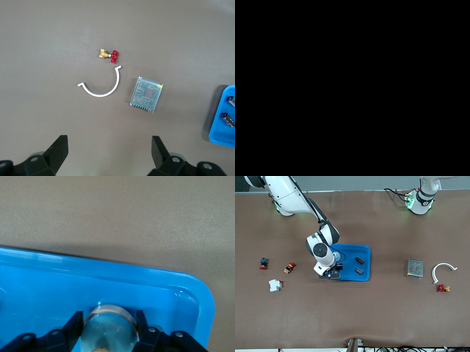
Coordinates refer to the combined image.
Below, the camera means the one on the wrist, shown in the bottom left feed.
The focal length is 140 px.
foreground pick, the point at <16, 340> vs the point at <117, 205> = The point at <16, 340>.
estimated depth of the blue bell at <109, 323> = 0.128 meters.
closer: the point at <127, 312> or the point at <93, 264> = The point at <93, 264>.
